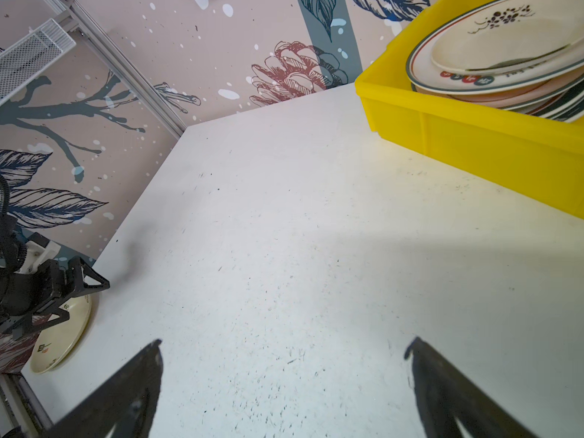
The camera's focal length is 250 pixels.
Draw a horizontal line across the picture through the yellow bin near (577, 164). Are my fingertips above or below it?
The fingertips appear below the yellow bin near (577, 164) in the picture.

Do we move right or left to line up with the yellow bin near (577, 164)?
Right, judging by the image.

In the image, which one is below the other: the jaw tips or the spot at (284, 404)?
In the image, the spot at (284, 404) is below the jaw tips.

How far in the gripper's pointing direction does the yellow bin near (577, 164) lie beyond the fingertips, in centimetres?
Roughly 13.2 cm.

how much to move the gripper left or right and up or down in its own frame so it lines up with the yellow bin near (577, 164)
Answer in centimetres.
You'd move 22.8 cm right and 3.1 cm up.

